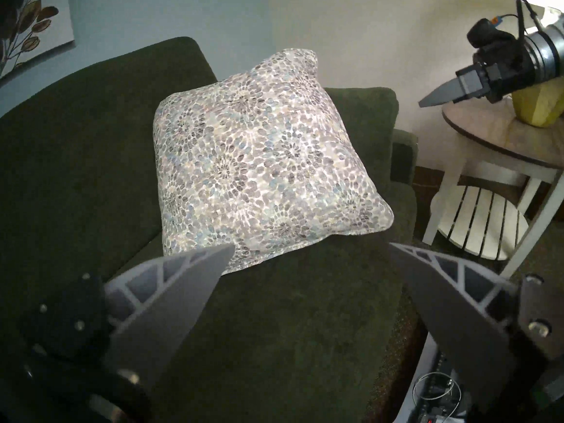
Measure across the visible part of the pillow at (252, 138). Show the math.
Actual span ≈ 34.3 cm
Edge pixels: (235, 75), (283, 252)
Apparent span = √((283 − 235)² + (252 − 75)²) = 183 px
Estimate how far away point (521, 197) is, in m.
1.018
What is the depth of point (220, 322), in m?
0.375
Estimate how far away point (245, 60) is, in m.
1.364
